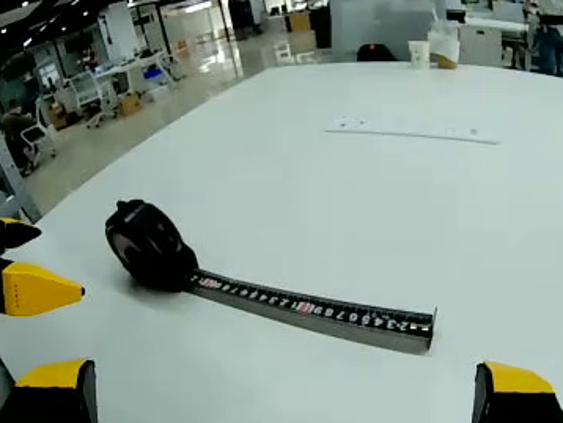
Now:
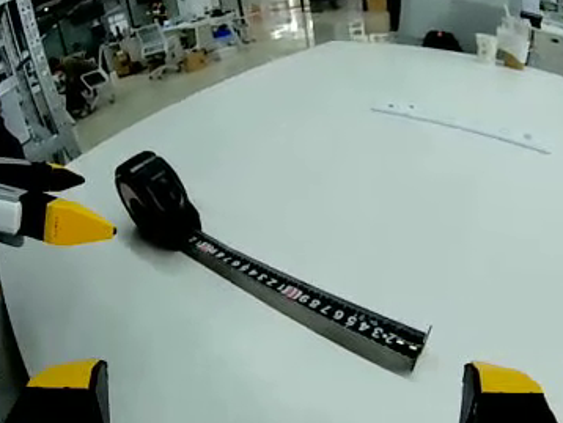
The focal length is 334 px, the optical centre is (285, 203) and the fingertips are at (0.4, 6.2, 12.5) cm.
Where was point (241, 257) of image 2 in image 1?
[247, 285]
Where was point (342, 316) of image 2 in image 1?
[356, 318]
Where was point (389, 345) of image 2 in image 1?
[404, 331]
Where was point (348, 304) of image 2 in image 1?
[359, 306]
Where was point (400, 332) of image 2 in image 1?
[410, 319]
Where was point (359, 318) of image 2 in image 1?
[372, 316]
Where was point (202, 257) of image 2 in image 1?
[206, 292]
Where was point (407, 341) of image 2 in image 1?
[420, 325]
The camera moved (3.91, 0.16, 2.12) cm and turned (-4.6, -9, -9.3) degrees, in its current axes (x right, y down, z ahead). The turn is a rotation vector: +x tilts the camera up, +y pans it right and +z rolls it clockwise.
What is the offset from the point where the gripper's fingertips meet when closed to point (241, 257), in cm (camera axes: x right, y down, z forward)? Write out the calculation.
Match in image 1: (247, 285)
Lens distortion: small
With the camera's turn undone = (247, 285) rotated by (4.6, 9, 9.3) degrees = (289, 254)
Shift in x = 289 − 241 = 48 px
Pixels from centre = 289 − 285 = 4 px
Depth = (focal length × move right − pixels from centre × move ahead) / shift = (334 × 3.91 − 4 × 2.12) / 48 = (1305.94 − 8.48) / 48 = 1297.46 / 48 = 27.0 cm
Right of the camera = (x − centre x) × depth / focal length = (241 − 285) × 27.0 / 334 = -3.6 cm
Down from the camera = (y − centre y) × depth / focal length = (257 − 203) × 27.0 / 334 = 4.4 cm
Offset = (right, down, depth) − fingertips = (-3.6, 4.4, 27.0) − (0.4, 6.2, 12.5) = (-4.0, -1.8, 14.5) cm
Between the fingers? no
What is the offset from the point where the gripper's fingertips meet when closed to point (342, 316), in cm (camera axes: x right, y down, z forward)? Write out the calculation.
Match in image 1: (356, 318)
Lens distortion: small
With the camera's turn undone = (356, 318) rotated by (4.6, 9, 9.3) degrees = (392, 307)
Shift in x = 392 − 342 = 50 px
Pixels from centre = 392 − 285 = 107 px
Depth = (focal length × move right − pixels from centre × move ahead) / shift = (334 × 3.91 − 107 × 2.12) / 50 = (1305.94 − 226.84) / 50 = 1079.1 / 50 = 21.6 cm
Right of the camera ≈ 3.9 cm
Down from the camera ≈ 7.7 cm
Offset = (right, down, depth) − fingertips = (3.9, 7.7, 21.6) − (0.4, 6.2, 12.5) = (3.5, 1.5, 9.1) cm
Between the fingers? no
